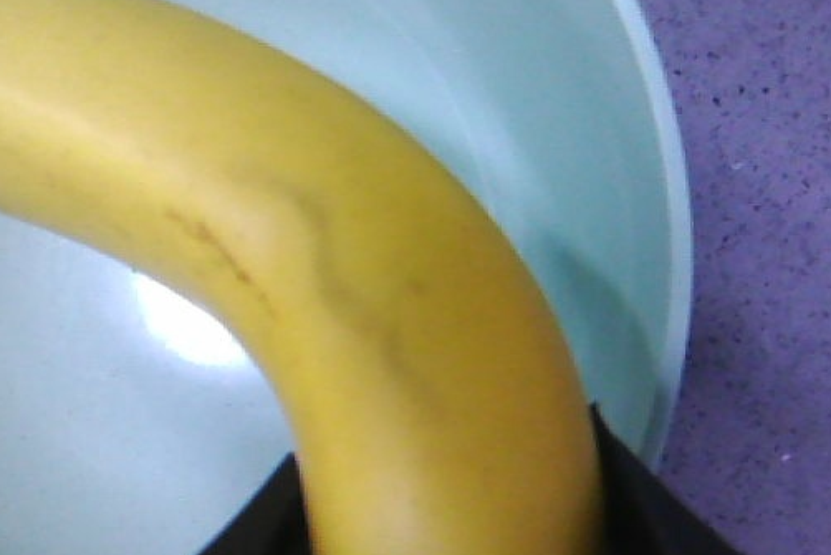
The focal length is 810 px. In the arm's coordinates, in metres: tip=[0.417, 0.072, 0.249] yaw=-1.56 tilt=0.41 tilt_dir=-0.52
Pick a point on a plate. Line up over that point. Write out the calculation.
Plate: at (96, 429)
Where the gripper would land: (459, 506)
Error right in the image ≈ -0.070 m
Error up in the image ≈ -0.004 m
Image right, in the arm's axes = (cos(yaw), sin(yaw)) = (cos(-1.56), sin(-1.56)) = (0.011, -1.000)
Image up, in the arm's axes = (-sin(yaw), cos(yaw)) = (1.000, 0.011)
Move = error right × image right + error up × image up = -0.070 × (0.011, -1.000) + (-0.004) × (1.000, 0.011) = (-0.005, 0.070) m
Goal = tip + move = (0.417, 0.072) + (-0.005, 0.070) = (0.412, 0.142) m
Distance to move = √((-0.005)² + 0.070²) = 0.070 m
Already lined up (within 0.02 m)? 0.070 ≥ 0.02, so no
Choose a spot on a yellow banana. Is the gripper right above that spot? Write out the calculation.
Yellow banana: at (88, 110)
Where the gripper would land: (459, 506)
Error right in the image ≈ -0.044 m
Error up in the image ≈ 0.051 m
Image right, in the arm's axes = (cos(yaw), sin(yaw)) = (cos(-1.56), sin(-1.56)) = (0.011, -1.000)
Image up, in the arm's axes = (-sin(yaw), cos(yaw)) = (1.000, 0.011)
Move = error right × image right + error up × image up = -0.044 × (0.011, -1.000) + 0.051 × (1.000, 0.011) = (0.051, 0.045) m
Goal = tip + move = (0.417, 0.072) + (0.051, 0.045) = (0.468, 0.117) m
Distance to move = √(0.051² + 0.045²) = 0.068 m
Lined up (within 0.02 m)? 0.068 ≥ 0.02, so no
